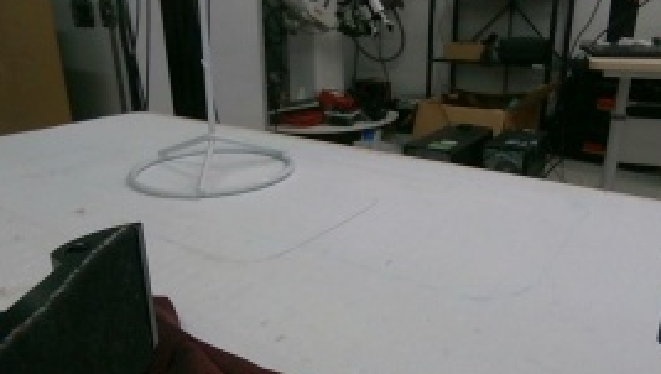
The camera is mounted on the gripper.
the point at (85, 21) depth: 85.3in
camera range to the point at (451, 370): 8.1in
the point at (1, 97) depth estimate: 67.7in
